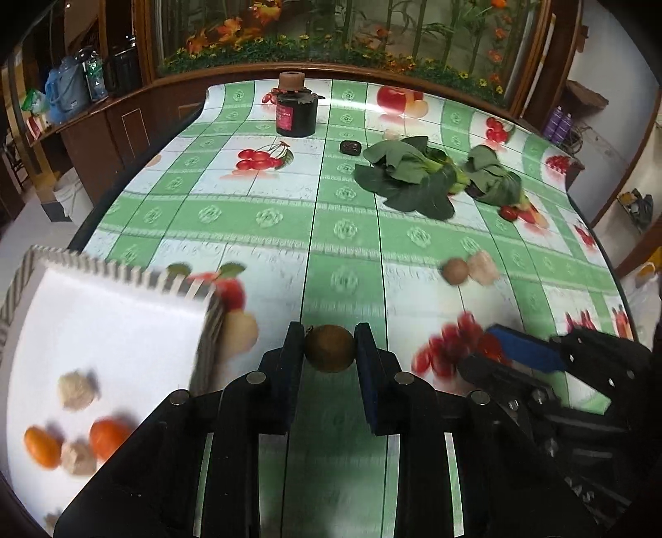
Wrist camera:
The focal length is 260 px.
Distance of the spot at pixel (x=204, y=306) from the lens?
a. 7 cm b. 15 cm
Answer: b. 15 cm
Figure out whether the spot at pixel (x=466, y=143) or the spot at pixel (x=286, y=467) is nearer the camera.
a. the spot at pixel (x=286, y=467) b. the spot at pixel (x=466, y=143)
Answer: a. the spot at pixel (x=286, y=467)
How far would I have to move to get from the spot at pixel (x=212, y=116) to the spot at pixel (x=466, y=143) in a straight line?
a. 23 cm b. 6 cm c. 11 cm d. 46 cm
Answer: d. 46 cm
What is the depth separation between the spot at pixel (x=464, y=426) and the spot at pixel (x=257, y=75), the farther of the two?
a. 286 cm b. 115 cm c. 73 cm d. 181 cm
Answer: c. 73 cm
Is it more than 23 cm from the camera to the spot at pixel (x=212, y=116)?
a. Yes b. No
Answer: a. Yes
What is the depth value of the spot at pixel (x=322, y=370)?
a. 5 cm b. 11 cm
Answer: b. 11 cm
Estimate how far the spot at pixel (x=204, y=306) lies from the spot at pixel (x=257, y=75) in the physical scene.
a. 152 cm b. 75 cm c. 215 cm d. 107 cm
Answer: d. 107 cm
